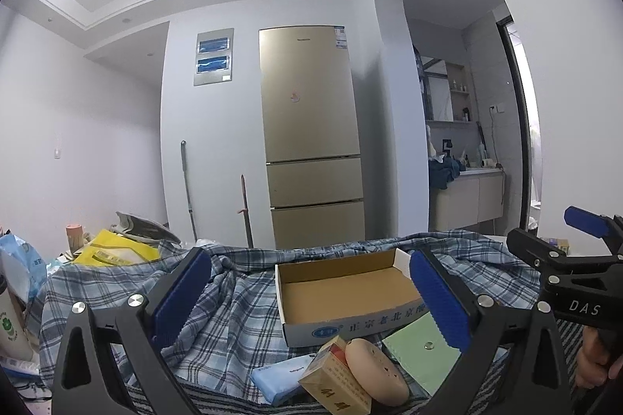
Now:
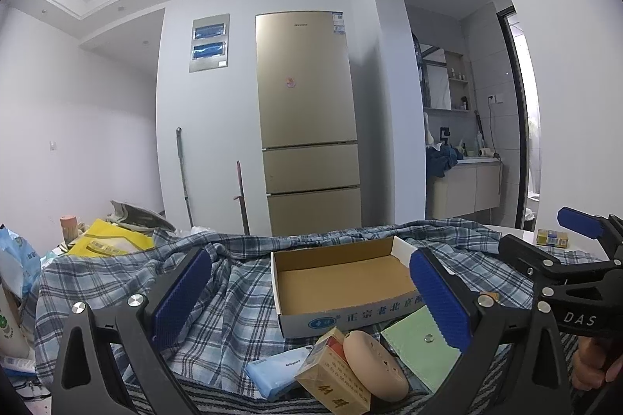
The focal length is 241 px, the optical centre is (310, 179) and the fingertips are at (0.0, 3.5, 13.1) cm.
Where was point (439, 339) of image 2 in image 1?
[439, 343]
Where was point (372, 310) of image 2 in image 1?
[374, 320]
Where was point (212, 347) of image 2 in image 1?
[217, 355]
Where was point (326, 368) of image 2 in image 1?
[328, 373]
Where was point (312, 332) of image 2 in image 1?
[315, 341]
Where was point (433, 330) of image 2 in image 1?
[434, 335]
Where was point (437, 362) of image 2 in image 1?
[437, 368]
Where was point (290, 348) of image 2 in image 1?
[294, 356]
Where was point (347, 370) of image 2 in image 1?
[348, 375]
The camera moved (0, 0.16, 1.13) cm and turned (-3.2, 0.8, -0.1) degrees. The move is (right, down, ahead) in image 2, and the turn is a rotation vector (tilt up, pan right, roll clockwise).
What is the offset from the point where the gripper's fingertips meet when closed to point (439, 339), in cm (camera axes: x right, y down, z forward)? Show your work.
In image 1: (439, 343)
Lens distortion: too large to triangulate
Depth by eye ≈ 17.1 cm
Right of the camera ≈ 12.6 cm
Down from the camera ≈ 15.6 cm
From the fingertips = (right, down, depth) - fingertips = (12.6, 15.6, 17.1) - (0.0, 3.5, 13.1) = (12.6, 12.1, 4.0) cm
Between the fingers? no
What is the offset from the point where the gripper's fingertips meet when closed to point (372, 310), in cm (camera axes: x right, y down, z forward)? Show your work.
In image 1: (374, 320)
Lens distortion: too large to triangulate
Depth by eye ≈ 24.3 cm
Right of the camera ≈ 7.2 cm
Down from the camera ≈ 15.1 cm
From the fingertips = (right, down, depth) - fingertips = (7.2, 15.1, 24.3) - (0.0, 3.5, 13.1) = (7.2, 11.6, 11.2) cm
Between the fingers? no
